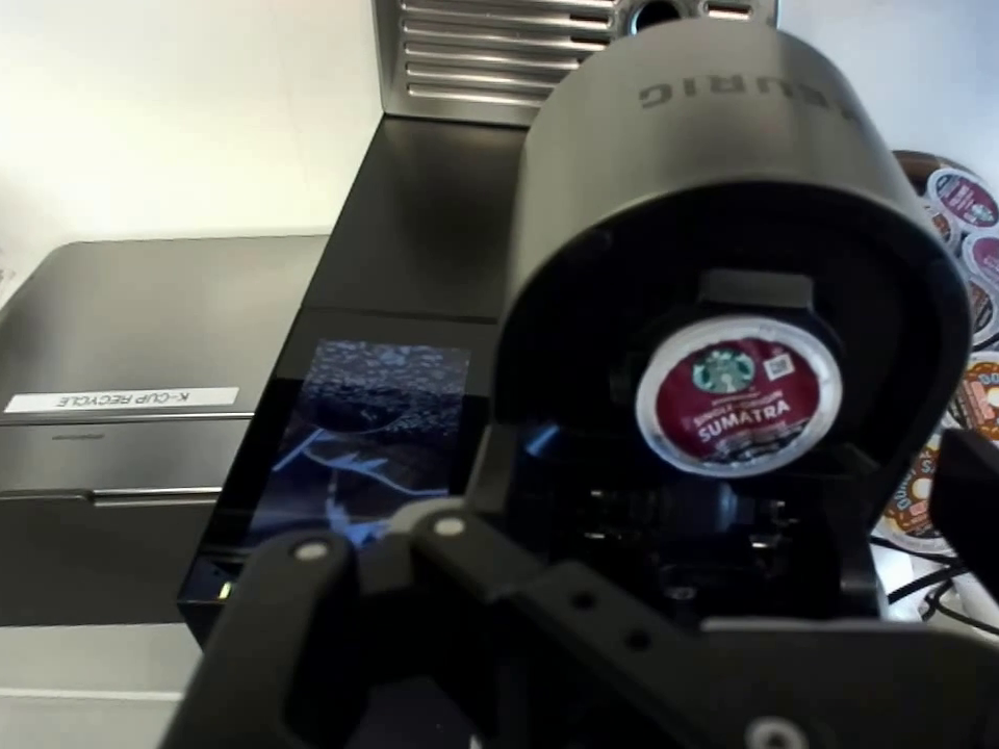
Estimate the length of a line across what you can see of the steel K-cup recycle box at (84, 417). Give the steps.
Real span: about 24.3 cm
Endpoints: (4, 626), (152, 240)
Span in the image = sqrt((152 - 4)^2 + (626 - 240)^2) = 413 px
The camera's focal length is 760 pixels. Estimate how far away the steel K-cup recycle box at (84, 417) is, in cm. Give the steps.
Distance = focal length * real span / span in the image = 760 * 24.3 / 413 = 44.7 cm
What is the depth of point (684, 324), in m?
0.179
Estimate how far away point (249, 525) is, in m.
0.224
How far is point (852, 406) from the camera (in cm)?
21.0
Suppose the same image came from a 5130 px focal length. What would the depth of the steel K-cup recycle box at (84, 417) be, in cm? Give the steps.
Distance = focal length * real span / span in the image = 5130 * 24.3 / 413 = 301.8 cm
